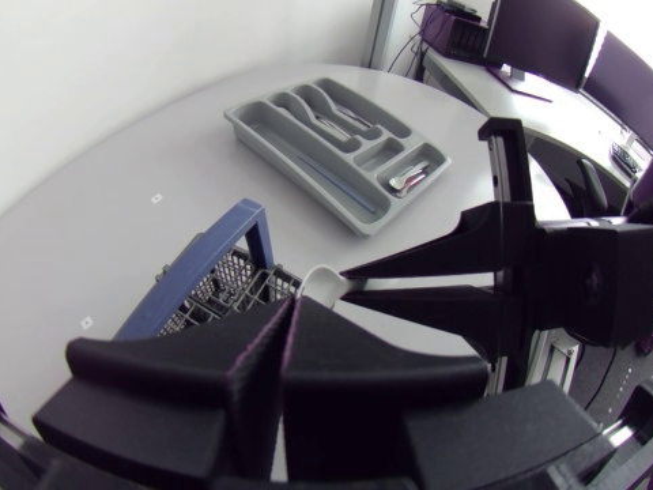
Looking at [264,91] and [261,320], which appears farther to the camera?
[264,91]

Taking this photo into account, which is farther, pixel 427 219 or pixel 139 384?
pixel 427 219

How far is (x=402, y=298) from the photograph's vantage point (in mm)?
135

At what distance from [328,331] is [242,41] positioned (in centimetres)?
87.2

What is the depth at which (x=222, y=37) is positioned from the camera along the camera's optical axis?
2.051ft

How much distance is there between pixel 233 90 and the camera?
2.223 feet

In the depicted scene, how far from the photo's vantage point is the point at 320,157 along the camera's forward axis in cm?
52.1

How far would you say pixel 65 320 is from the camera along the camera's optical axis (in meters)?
0.308

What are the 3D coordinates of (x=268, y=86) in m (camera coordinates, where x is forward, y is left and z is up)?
(0.705, 0.146, 0.404)

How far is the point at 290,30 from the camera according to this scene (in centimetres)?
78.9

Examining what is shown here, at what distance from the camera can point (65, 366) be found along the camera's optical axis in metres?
0.274

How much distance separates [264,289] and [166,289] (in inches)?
4.83

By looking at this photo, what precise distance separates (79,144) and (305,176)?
517 millimetres

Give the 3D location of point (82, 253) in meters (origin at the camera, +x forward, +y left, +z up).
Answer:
(0.371, 0.378, -0.022)

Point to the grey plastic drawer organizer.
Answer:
[253, 129]

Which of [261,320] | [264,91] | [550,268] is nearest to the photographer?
[261,320]

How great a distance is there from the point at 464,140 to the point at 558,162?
153.6cm

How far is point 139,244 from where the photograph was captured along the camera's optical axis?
399 millimetres
